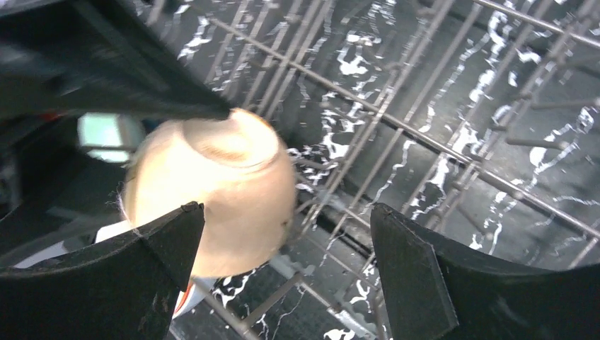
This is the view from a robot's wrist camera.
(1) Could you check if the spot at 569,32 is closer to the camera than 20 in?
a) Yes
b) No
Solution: a) Yes
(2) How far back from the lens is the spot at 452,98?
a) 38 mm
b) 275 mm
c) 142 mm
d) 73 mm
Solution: b) 275 mm
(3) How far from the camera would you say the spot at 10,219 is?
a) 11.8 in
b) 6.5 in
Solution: b) 6.5 in
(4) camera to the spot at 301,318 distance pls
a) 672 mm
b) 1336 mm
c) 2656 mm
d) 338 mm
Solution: d) 338 mm
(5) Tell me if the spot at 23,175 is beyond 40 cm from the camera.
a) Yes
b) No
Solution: b) No
